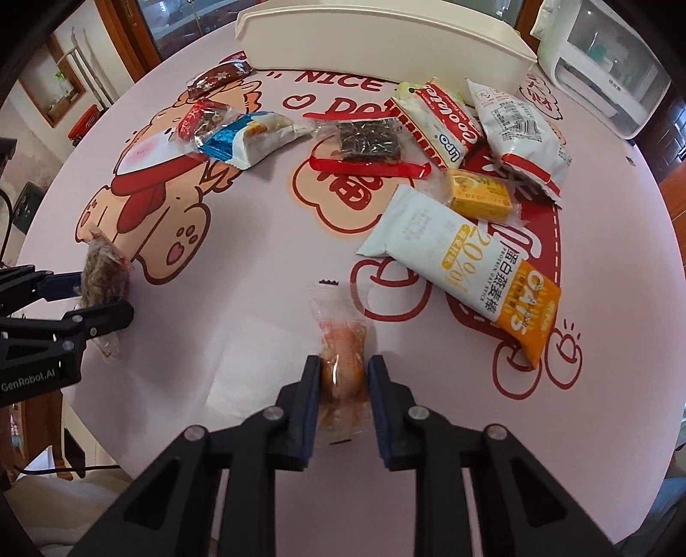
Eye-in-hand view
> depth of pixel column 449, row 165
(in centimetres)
The depth is 15.0 centimetres.
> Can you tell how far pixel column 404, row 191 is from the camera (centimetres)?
Estimated at 14.1 centimetres.
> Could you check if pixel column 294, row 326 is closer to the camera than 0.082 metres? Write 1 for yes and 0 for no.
0
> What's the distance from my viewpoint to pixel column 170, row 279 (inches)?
It's about 5.7 inches away.
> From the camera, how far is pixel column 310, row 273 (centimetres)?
I'd estimate 14.3 centimetres.
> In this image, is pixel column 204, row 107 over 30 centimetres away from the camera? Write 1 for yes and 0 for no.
0
